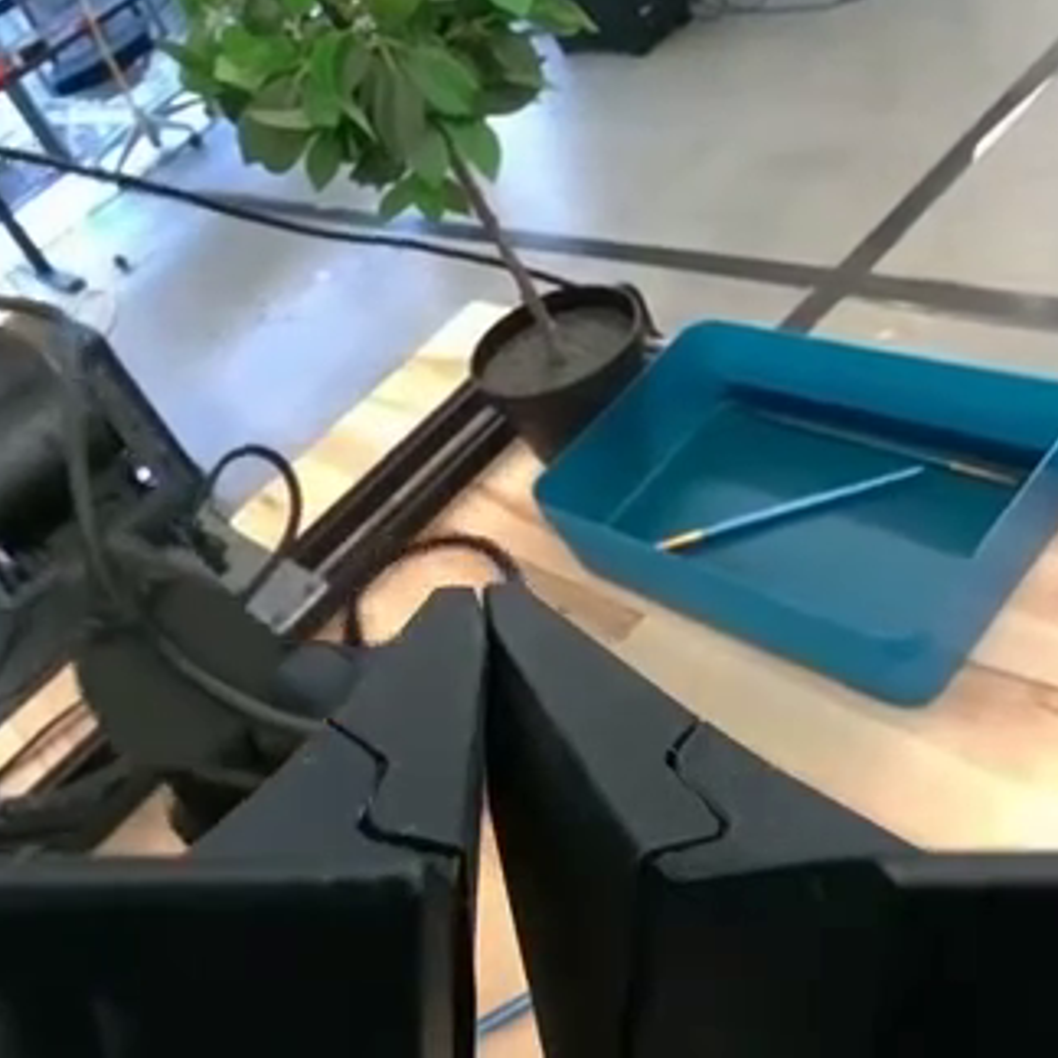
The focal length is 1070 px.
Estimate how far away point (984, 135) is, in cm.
234.8
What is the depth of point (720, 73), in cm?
317.6
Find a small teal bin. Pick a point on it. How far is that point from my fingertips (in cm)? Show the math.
Where the fingertips would meet: pixel (500, 640), depth ≈ 10.9 cm
Small teal bin: pixel (762, 419), depth ≈ 71.1 cm
Ahead = object depth − fingertip depth = 71.1 − 10.9 = 60.2 cm
Right of the fingertips ≈ 23.4 cm
Down from the fingertips ≈ -4.5 cm
Straight-line distance = √(ahead² + right² + down²) = √(60.2² + 23.4² + (-4.5)²) = 64.7 cm
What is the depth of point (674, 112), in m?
3.12
